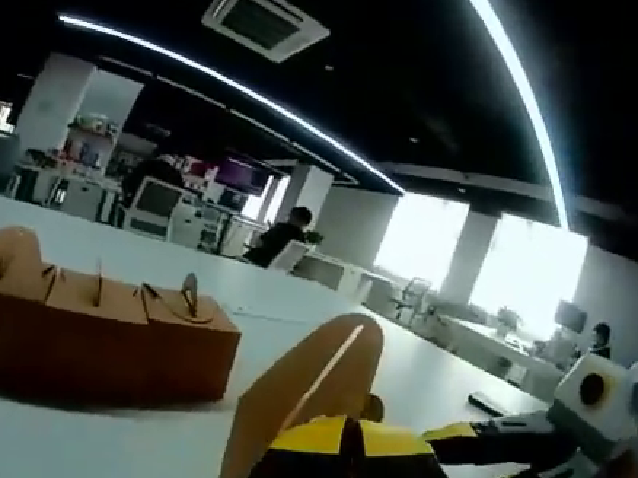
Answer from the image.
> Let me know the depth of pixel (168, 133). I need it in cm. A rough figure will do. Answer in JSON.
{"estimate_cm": 544}
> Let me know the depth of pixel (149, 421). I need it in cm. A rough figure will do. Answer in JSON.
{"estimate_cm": 20}
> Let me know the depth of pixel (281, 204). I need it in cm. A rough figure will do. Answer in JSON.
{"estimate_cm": 580}
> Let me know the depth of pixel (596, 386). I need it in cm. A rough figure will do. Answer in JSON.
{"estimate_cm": 13}
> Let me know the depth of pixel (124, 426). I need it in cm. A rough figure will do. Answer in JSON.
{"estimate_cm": 18}
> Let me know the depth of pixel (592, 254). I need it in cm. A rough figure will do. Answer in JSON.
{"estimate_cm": 304}
